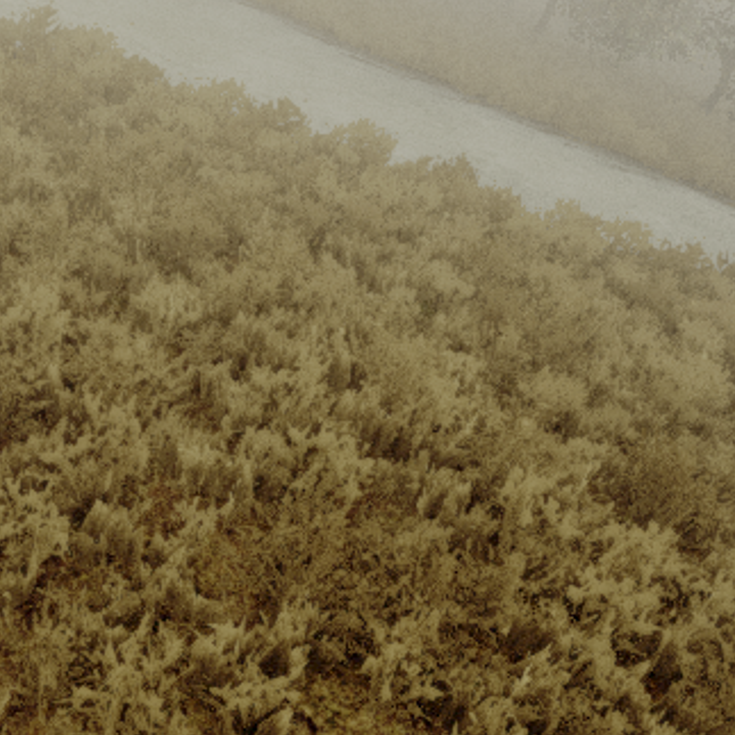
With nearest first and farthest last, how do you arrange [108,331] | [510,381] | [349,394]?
[108,331] < [349,394] < [510,381]

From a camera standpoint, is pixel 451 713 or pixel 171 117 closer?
pixel 451 713

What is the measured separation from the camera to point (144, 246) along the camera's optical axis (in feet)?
18.9

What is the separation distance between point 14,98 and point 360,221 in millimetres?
3691

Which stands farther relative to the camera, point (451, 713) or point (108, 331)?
point (108, 331)

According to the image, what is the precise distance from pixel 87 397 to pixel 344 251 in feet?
13.1

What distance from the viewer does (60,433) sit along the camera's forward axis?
4021mm

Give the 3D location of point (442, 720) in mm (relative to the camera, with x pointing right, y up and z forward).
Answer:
(364, -1763, 3643)

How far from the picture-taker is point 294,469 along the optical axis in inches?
189

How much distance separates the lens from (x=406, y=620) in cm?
344

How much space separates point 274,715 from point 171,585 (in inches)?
33.9

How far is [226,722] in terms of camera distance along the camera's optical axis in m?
2.99

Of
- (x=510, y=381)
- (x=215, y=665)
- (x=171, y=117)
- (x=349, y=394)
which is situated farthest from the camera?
(x=171, y=117)

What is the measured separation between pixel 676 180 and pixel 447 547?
15.1 m

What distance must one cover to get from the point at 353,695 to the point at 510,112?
16.1 meters

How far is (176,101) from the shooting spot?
9.31 metres

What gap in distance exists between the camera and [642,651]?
14.7ft

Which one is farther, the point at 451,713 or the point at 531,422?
the point at 531,422

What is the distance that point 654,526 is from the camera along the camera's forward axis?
4.47 metres

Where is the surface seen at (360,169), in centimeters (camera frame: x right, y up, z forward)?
(-12, 269, 996)

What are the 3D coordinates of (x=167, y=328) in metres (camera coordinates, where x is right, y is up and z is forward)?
(-1.49, 0.29, 5.31)

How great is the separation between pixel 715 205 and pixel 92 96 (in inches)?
520

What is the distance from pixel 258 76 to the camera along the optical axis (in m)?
13.5
